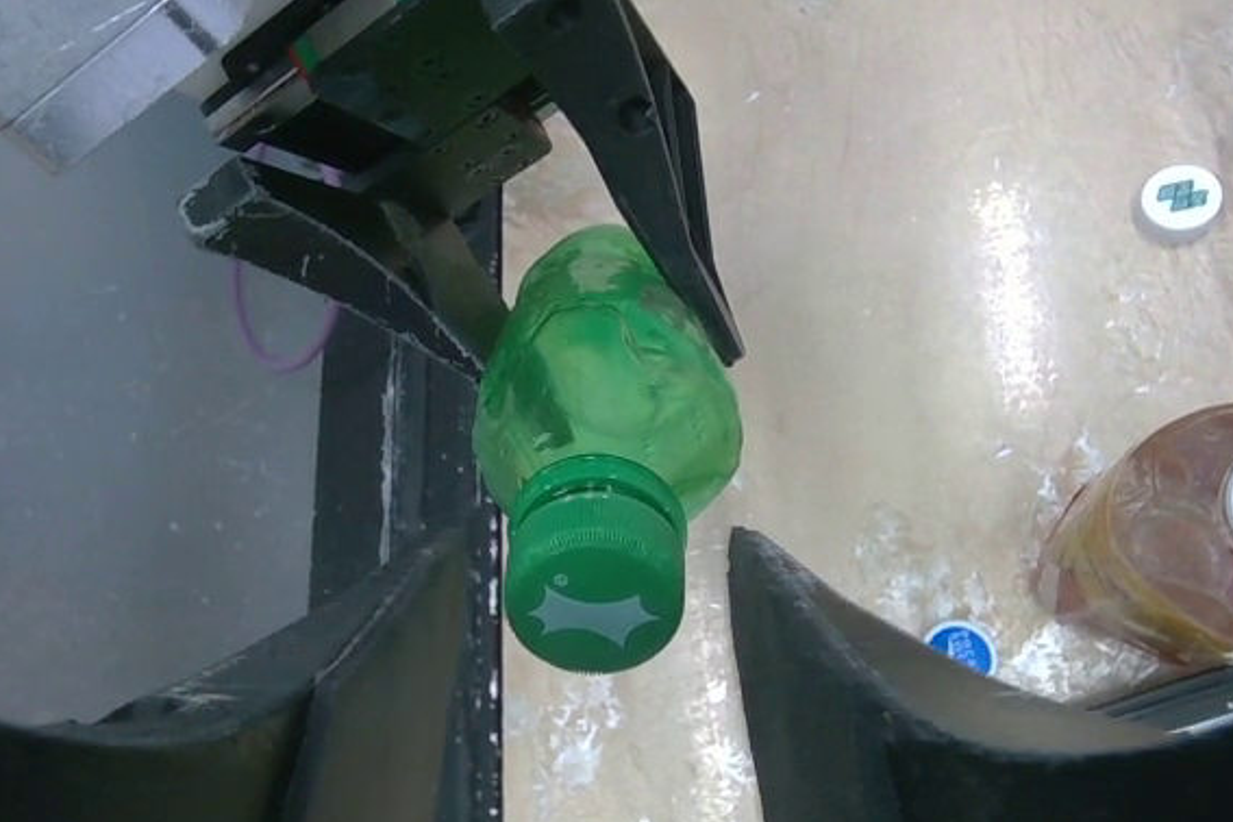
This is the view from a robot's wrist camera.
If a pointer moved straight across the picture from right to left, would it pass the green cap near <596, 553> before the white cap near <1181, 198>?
no
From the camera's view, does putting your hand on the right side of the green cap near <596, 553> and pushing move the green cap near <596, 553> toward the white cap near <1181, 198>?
no
